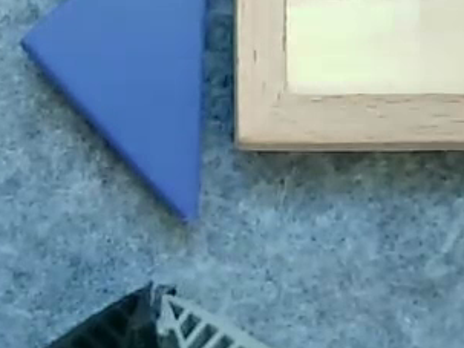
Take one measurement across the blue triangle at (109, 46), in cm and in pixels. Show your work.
Actual span ≈ 3.3 cm
Opposite edges: (22, 44), (202, 50)
Span in pixels = √((202 − 22)² + (50 − 44)²) = 180 px
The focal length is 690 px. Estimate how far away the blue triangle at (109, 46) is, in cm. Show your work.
Distance from the camera = focal length × actual span / span in pixels = 690 × 3.3 / 180 = 12.7 cm
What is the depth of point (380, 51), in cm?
13.5
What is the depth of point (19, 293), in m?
0.133
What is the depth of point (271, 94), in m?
0.128
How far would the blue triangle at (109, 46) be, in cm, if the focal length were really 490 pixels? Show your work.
Distance from the camera = focal length × actual span / span in pixels = 490 × 3.3 / 180 = 9.0 cm
